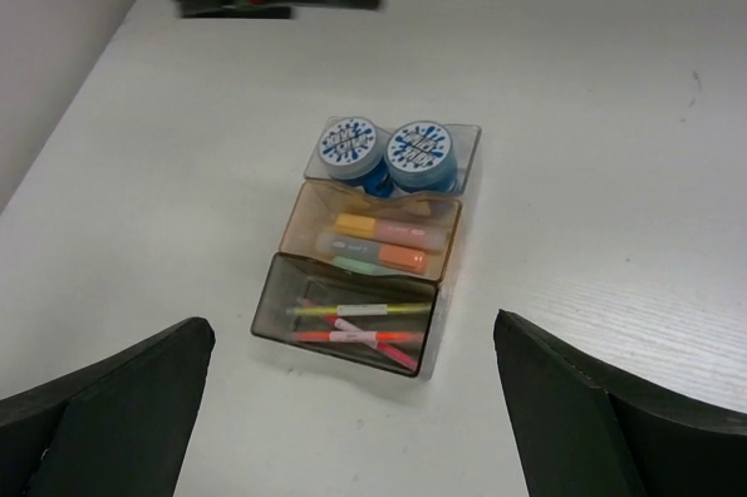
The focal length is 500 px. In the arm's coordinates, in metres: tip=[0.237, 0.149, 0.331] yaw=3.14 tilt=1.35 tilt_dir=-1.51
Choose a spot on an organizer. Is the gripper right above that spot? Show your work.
Organizer: pixel (368, 264)
Where the gripper would land: (474, 443)
Offset right in the image ≈ -0.082 m
Offset up in the image ≈ 0.169 m
Image right, in the arm's axes = (cos(yaw), sin(yaw)) = (cos(3.14), sin(3.14)) = (-1.000, 0.002)
Image up, in the arm's axes = (-sin(yaw), cos(yaw)) = (-0.002, -1.000)
Move = offset right × image right + offset up × image up = -0.082 × (-1.000, 0.002) + 0.169 × (-0.002, -1.000) = (0.082, -0.169) m
Target = tip + move = (0.237, 0.149) + (0.082, -0.169) = (0.319, -0.020) m
Length of the move = √(0.082² + (-0.169)²) = 0.188 m
Lined up (within 0.02 m)? 0.188 ≥ 0.02, so no
